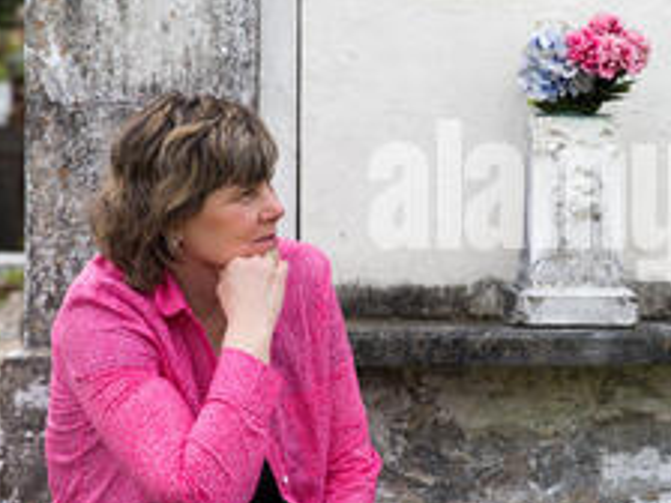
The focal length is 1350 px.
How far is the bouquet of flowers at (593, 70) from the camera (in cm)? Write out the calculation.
Opposite edges: (522, 62), (649, 62)
Physical size ≈ 36.0 cm
Apparent size = 649 - 522 = 127 px
Distance from the camera = focal length × physical size / apparent size = 1350 × 36.0 / 127 = 382.7 cm
